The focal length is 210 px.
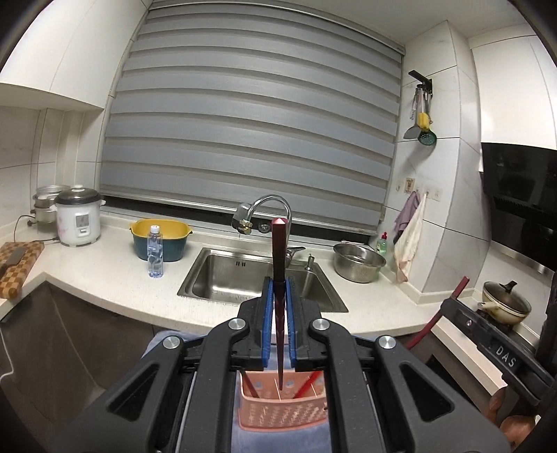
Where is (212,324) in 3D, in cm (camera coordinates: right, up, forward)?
(-17.8, -26.2, 51.1)

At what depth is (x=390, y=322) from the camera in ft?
2.089

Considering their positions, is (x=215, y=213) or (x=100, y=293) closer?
(x=100, y=293)

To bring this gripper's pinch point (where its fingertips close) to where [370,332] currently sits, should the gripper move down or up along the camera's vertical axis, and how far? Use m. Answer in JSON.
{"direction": "down", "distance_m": 0.305}

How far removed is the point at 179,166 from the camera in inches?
38.15

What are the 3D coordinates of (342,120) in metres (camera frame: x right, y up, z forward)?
(0.338, 0.563, 1.014)

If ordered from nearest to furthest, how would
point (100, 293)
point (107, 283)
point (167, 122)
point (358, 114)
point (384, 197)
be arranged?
point (100, 293)
point (107, 283)
point (167, 122)
point (358, 114)
point (384, 197)

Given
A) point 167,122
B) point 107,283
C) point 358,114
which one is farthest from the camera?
point 358,114

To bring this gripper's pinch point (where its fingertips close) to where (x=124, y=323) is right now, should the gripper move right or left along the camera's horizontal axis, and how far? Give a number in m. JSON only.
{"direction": "left", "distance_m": 0.473}

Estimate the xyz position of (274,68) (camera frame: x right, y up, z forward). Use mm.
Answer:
(-22, 819, 896)

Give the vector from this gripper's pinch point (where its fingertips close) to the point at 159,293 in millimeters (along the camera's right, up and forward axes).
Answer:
(-369, -174, 438)

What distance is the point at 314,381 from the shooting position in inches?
12.16

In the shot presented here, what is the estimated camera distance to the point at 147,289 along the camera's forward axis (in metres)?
0.569

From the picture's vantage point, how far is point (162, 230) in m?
0.890

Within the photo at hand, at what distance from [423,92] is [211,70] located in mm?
1086

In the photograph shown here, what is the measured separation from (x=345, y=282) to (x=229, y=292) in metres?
0.551

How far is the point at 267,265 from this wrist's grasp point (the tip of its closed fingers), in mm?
899

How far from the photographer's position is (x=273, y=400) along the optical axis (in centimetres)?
24.5

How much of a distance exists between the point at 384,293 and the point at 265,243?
0.623m

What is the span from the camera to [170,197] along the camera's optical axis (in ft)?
3.290

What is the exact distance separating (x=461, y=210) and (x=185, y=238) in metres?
1.181

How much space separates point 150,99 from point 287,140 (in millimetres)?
785

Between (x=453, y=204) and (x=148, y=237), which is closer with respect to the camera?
(x=148, y=237)

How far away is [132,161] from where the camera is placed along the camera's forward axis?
0.917 metres

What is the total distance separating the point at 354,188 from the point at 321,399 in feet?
3.434

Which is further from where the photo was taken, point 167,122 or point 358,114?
point 358,114

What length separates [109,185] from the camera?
925 mm
